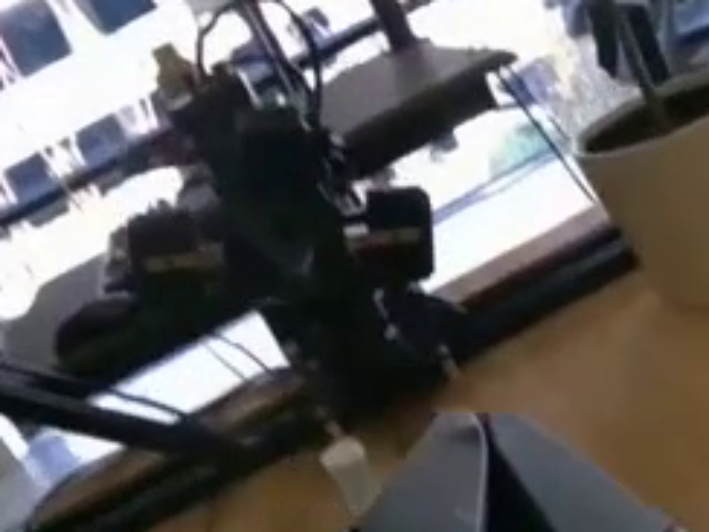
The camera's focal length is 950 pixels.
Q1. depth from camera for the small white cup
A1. ~0.600 m.

